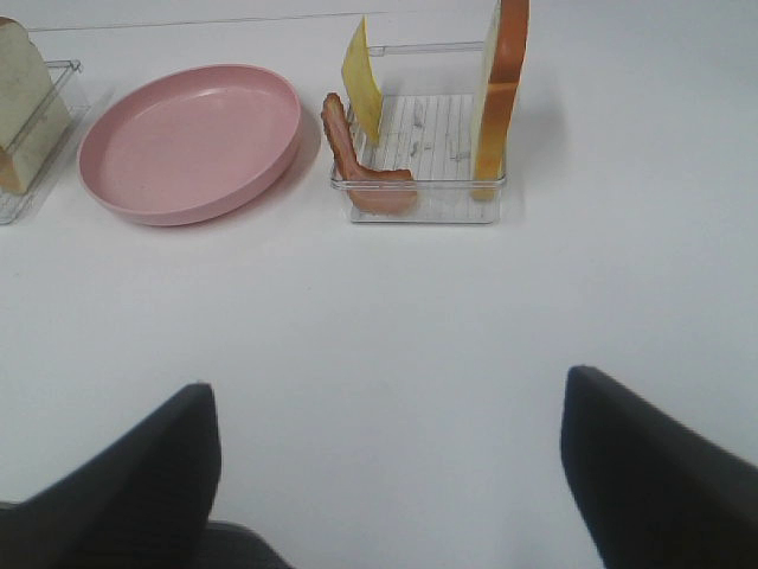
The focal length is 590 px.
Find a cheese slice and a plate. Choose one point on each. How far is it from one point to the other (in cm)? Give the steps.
Cheese slice: at (364, 94), depth ≈ 53.1 cm
Plate: at (204, 136), depth ≈ 57.3 cm
Gap across the image ≈ 15.8 cm
Depth gap = 57.3 - 53.1 = 4.2 cm
Distance = sqrt(gap across the image^2 + depth gap^2) = sqrt(15.8^2 + 4.2^2) = 16.3 cm
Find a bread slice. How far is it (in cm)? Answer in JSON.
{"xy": [25, 77], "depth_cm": 54.6}
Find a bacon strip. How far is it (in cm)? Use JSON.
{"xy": [393, 202], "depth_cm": 46.3}
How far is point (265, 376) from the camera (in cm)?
40.2
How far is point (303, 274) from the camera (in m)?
0.456
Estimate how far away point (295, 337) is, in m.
0.419
